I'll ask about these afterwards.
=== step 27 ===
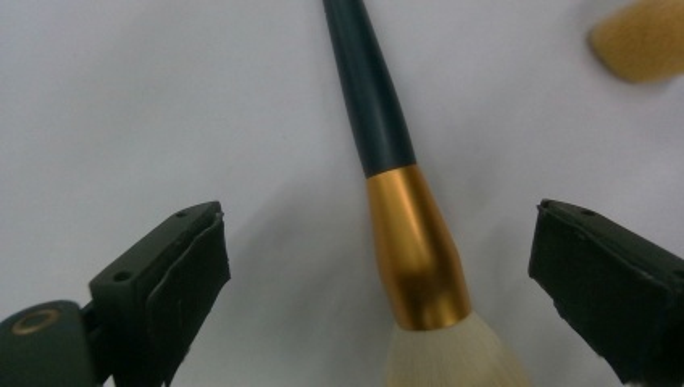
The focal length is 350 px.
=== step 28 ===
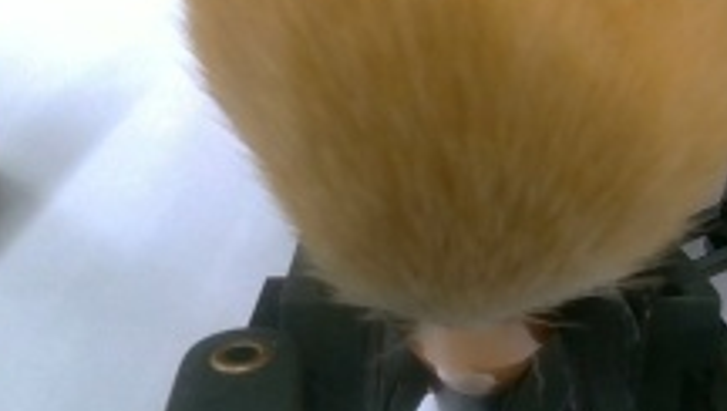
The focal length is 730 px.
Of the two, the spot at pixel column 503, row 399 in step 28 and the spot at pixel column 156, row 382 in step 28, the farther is the spot at pixel column 156, row 382 in step 28.
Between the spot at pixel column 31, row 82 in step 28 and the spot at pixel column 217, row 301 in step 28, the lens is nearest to the spot at pixel column 217, row 301 in step 28.
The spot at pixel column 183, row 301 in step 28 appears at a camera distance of 26.0 cm.
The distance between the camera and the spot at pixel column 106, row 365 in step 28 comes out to 23.9 cm.
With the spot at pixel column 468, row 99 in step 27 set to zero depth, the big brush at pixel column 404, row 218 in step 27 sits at -2.1 cm.
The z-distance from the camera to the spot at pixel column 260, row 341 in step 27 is 12.4 cm.
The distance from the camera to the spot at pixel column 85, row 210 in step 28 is 27.9 cm.
